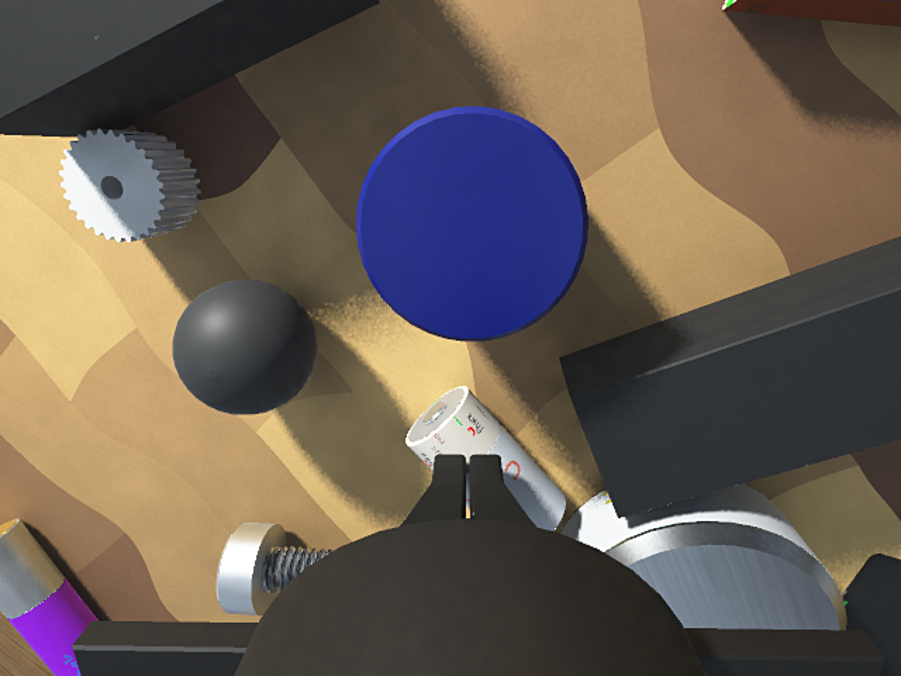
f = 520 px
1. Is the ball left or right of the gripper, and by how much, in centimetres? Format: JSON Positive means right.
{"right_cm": -5.9}
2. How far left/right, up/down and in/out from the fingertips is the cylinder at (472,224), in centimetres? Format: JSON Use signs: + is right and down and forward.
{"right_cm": 0.0, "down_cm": -7.4, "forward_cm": -2.1}
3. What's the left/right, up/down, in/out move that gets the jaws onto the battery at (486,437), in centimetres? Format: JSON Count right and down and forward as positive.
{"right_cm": 0.6, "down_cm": -0.9, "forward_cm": 0.6}
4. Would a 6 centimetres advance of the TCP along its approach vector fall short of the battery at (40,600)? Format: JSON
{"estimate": false}
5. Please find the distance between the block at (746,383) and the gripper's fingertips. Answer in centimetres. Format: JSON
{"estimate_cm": 7.9}
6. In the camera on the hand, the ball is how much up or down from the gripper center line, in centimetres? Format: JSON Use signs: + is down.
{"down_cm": -4.1}
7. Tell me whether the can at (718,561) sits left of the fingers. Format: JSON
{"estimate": false}
